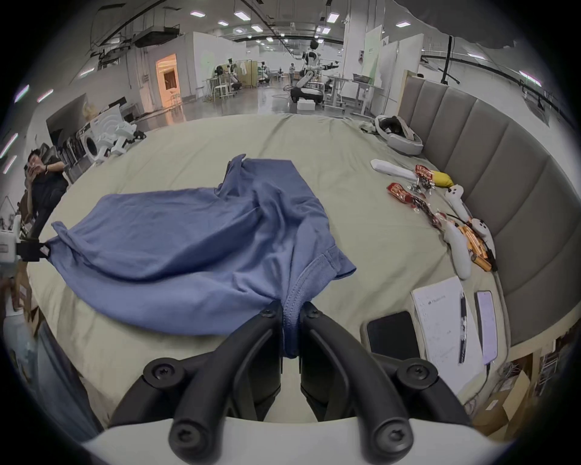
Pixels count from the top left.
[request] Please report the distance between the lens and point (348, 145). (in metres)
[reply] 0.515 metres
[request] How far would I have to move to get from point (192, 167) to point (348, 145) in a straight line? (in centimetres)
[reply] 49.4 centimetres
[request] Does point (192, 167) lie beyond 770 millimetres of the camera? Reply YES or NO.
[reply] NO
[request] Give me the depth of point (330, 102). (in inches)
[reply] 122.3 inches
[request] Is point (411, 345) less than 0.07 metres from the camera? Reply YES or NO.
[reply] NO
